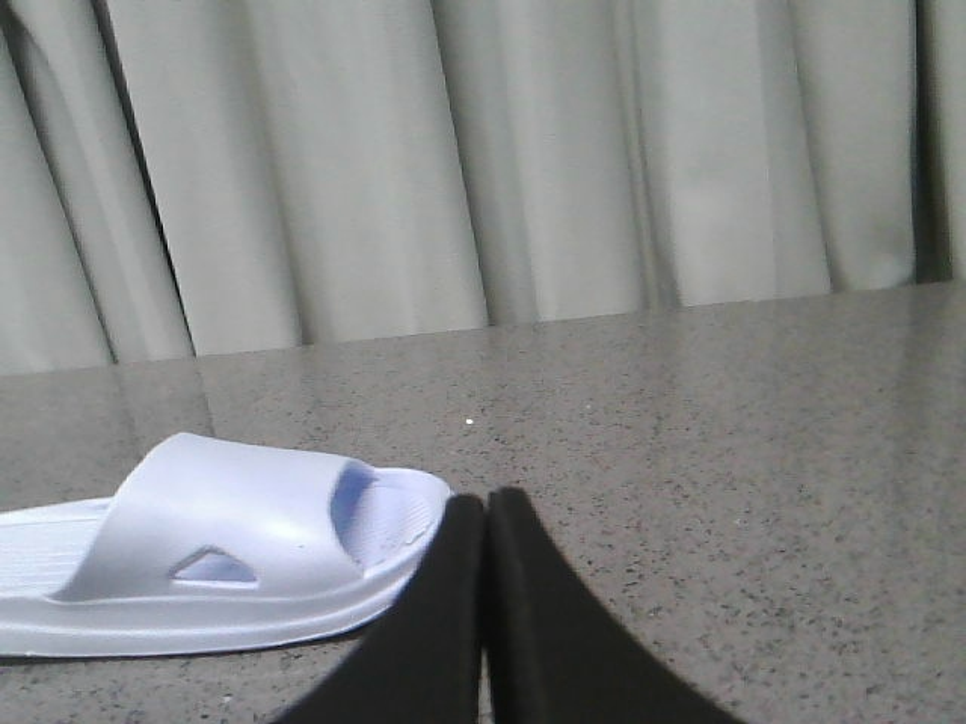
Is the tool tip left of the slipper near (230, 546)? No
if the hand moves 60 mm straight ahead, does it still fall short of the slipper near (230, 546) Yes
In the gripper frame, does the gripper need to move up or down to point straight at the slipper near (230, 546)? Down
